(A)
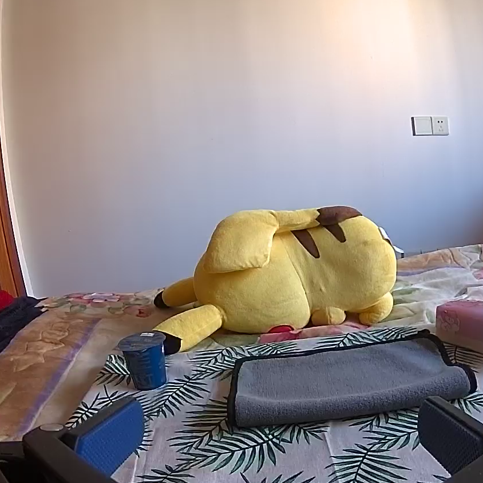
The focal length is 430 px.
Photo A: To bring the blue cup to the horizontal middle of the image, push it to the right.
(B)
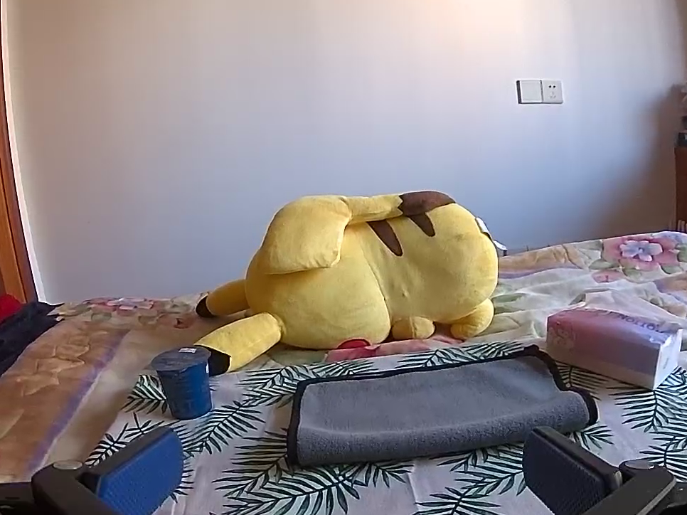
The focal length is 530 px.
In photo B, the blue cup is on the left.
